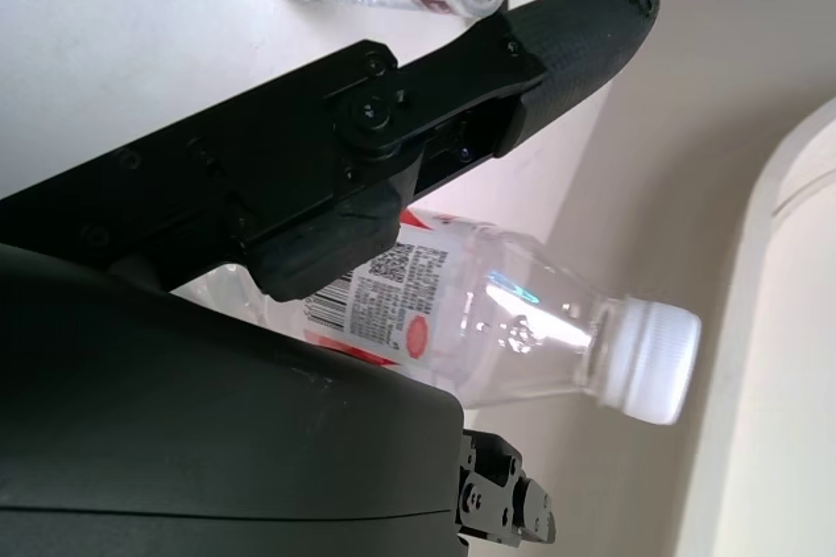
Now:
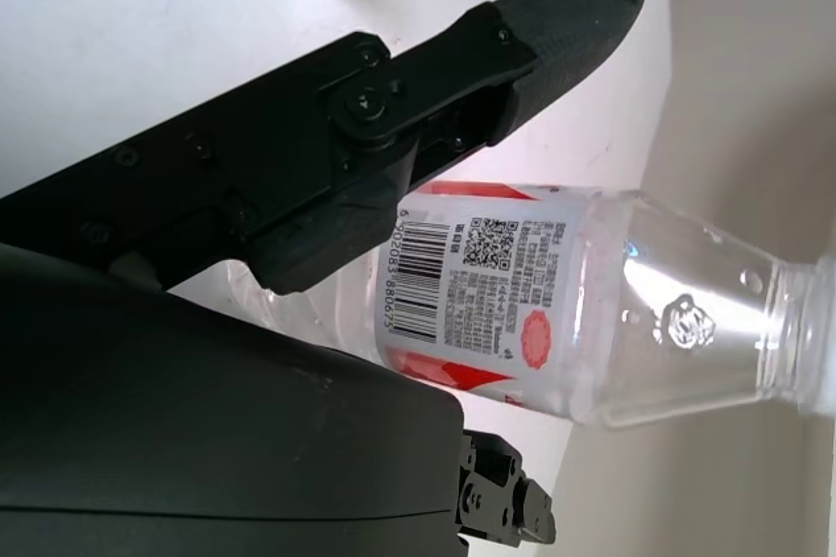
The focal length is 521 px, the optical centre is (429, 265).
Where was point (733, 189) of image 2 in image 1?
[649, 200]
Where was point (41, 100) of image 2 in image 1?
[21, 98]
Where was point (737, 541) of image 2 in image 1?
[618, 514]
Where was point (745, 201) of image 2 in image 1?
[658, 212]
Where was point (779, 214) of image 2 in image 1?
[686, 227]
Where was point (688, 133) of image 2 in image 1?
[616, 145]
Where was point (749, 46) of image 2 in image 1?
[677, 70]
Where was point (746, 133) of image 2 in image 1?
[666, 151]
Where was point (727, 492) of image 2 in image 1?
[614, 472]
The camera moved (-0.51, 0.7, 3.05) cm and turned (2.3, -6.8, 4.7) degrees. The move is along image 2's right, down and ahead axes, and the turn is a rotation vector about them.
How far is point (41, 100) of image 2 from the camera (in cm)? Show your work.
In image 1: (21, 98)
Lens distortion: small
Without the rotation = (21, 98) rotated by (-2.3, 6.8, -4.7) degrees = (106, 161)
Shift in x = 106 - 41 = 65 px
Pixels from centre = 106 - 429 = -323 px
Depth = (focal length · move right - pixels from centre · move ahead) / shift = (521 · (-0.51) - (-323) · 3.05) / 65 = (-265.71 - (-985.15)) / 65 = 719.44 / 65 = 11.1 cm
